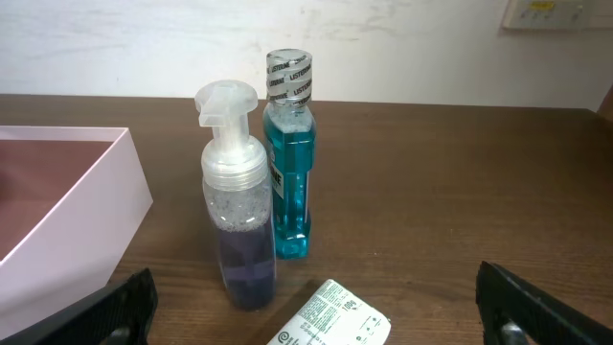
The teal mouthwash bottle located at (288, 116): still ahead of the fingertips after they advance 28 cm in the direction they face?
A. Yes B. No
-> B
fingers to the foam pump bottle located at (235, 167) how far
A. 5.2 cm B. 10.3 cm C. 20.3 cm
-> B
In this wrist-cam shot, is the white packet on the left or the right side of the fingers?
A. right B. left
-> A
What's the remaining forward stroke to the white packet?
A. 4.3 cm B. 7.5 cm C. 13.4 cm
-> B
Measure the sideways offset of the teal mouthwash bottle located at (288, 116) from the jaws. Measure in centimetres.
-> Left: 1.1 cm.
